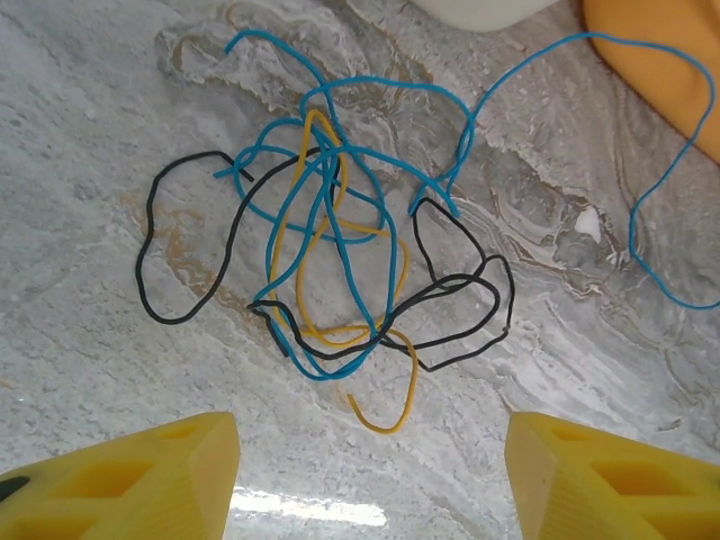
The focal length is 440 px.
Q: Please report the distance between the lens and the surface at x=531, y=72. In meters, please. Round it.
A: Estimated at 0.23 m.
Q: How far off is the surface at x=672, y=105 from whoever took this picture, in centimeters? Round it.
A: It's 25 cm away.
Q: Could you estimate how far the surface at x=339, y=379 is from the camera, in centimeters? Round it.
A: 18 cm.
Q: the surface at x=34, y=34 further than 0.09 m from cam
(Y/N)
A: Y
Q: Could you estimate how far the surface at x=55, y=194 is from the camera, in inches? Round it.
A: Roughly 6 in.
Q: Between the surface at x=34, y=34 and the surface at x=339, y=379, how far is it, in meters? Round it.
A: ~0.16 m
